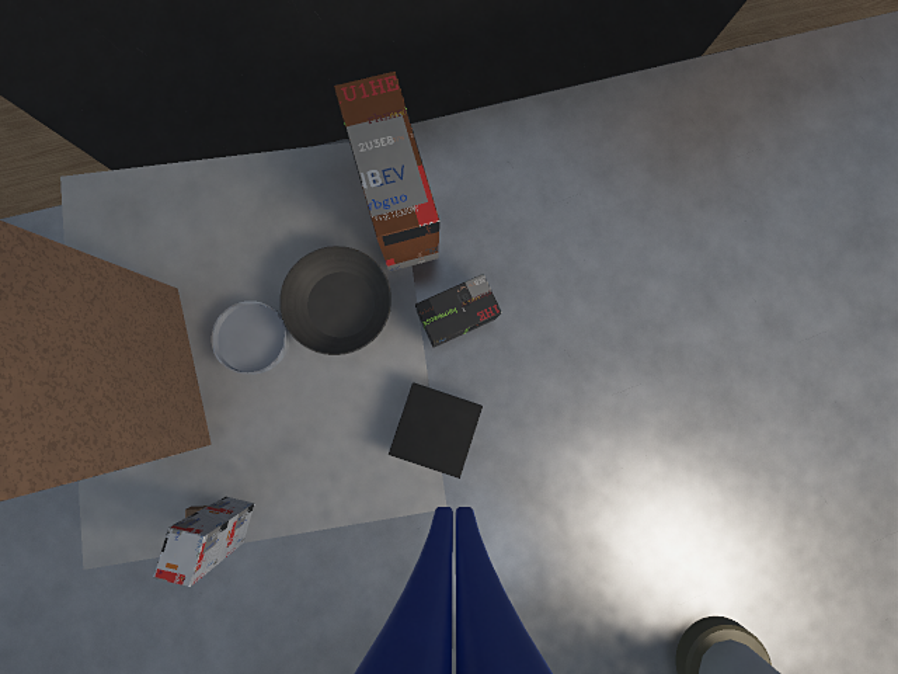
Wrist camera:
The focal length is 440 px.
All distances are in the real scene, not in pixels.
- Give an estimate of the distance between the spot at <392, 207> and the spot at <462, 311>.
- 0.121m
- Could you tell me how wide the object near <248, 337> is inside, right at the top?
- 0.074m
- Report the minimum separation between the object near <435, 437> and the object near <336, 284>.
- 0.059m
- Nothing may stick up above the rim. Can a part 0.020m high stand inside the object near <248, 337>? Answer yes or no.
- No
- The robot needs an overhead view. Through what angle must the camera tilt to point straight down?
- 7 degrees
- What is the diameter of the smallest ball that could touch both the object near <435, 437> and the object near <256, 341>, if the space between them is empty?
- 0.140m
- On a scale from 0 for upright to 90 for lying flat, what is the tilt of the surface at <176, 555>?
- 90 degrees
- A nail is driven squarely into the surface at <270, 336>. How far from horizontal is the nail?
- 90 degrees
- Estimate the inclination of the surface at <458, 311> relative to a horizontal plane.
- 0 degrees
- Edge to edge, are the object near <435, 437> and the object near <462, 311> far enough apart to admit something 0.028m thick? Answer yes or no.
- Yes
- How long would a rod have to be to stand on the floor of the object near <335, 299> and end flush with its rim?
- 0.026m
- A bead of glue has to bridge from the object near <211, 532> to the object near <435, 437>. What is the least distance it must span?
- 0.149m
